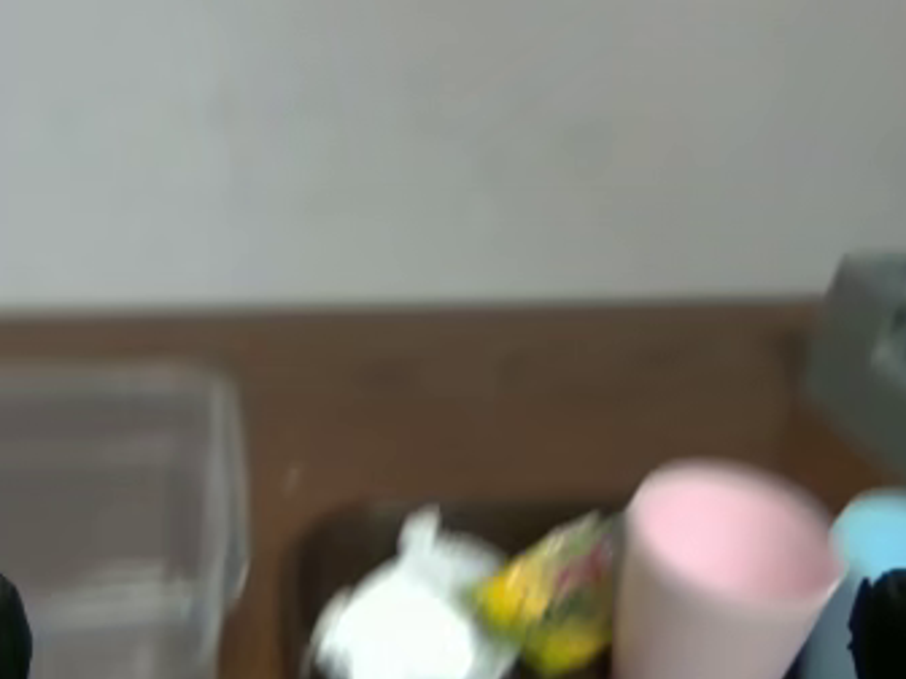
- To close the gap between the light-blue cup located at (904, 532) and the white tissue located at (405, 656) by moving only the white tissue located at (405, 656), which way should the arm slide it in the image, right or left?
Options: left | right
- right
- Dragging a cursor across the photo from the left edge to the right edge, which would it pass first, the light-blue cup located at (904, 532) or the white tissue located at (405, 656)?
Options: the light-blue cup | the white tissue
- the white tissue
